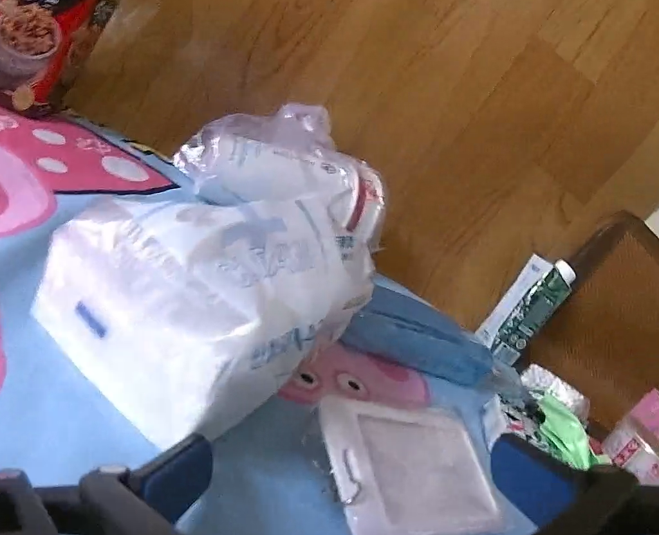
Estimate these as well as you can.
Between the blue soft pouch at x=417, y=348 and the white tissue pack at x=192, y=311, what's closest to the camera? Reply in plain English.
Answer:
Looking at the blue soft pouch at x=417, y=348 and the white tissue pack at x=192, y=311, the camera sits closer to the white tissue pack.
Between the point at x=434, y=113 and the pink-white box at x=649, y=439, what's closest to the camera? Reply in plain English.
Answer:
Looking at the point at x=434, y=113 and the pink-white box at x=649, y=439, the camera sits closer to the pink-white box at x=649, y=439.
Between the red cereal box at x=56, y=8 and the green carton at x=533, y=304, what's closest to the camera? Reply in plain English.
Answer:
Looking at the red cereal box at x=56, y=8 and the green carton at x=533, y=304, the camera sits closer to the red cereal box.
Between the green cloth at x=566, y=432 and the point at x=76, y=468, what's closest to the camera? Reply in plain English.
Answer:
Looking at the green cloth at x=566, y=432 and the point at x=76, y=468, the camera sits closer to the point at x=76, y=468.
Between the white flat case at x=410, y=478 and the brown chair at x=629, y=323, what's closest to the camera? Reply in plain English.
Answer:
Looking at the white flat case at x=410, y=478 and the brown chair at x=629, y=323, the camera sits closer to the white flat case.
